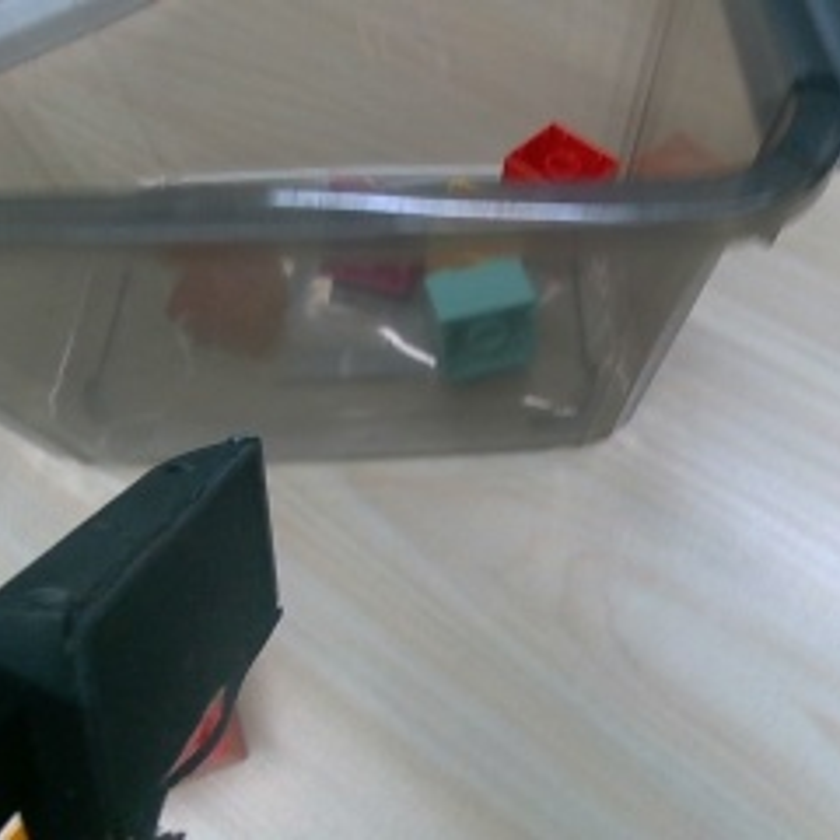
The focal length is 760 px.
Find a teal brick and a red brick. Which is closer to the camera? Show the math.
Teal brick: at (484, 316), depth ≈ 17.0 cm
Red brick: at (558, 155), depth ≈ 28.0 cm
Compare the depths: 17.0 < 28.0
Answer: teal brick
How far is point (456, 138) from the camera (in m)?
0.297
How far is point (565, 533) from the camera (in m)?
0.240
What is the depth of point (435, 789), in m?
0.204
